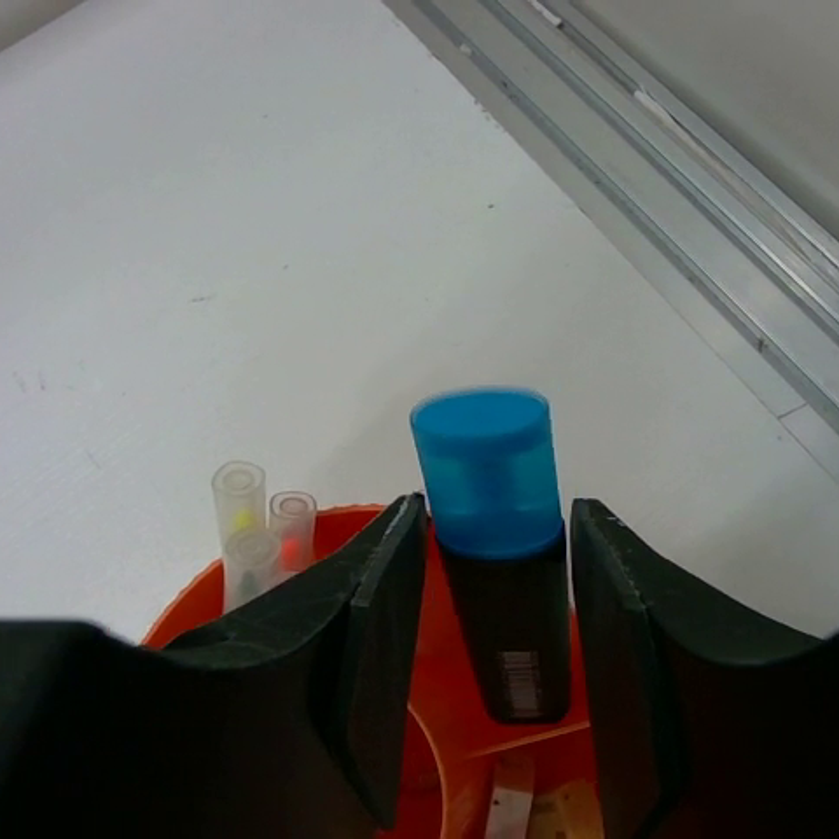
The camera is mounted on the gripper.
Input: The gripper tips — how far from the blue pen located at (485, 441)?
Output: 27 mm.
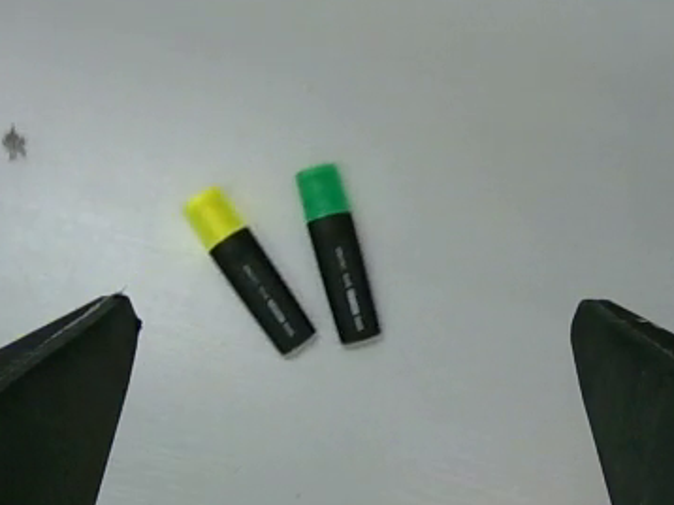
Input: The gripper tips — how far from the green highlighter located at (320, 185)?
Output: 288 mm.
